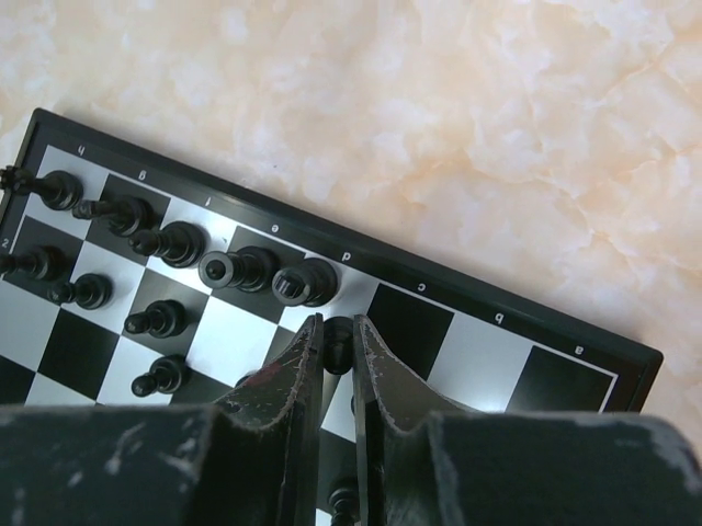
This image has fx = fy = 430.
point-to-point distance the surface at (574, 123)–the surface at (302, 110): 11.6 centimeters
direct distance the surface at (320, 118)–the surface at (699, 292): 17.2 centimeters
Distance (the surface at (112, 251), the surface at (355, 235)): 10.6 centimeters
